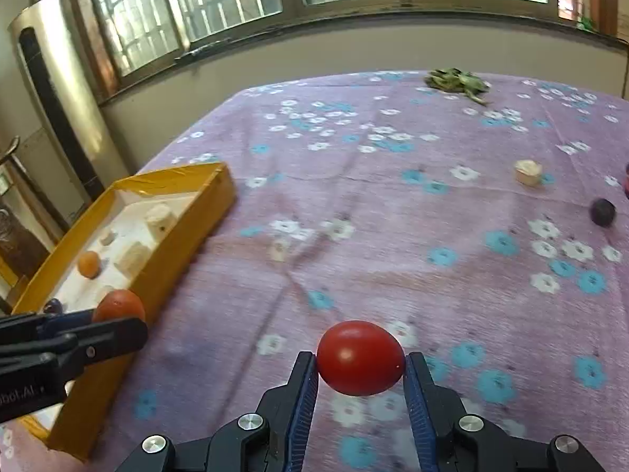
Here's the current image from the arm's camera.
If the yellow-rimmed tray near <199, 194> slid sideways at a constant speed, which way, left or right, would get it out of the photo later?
right
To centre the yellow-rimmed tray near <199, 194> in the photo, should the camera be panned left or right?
left
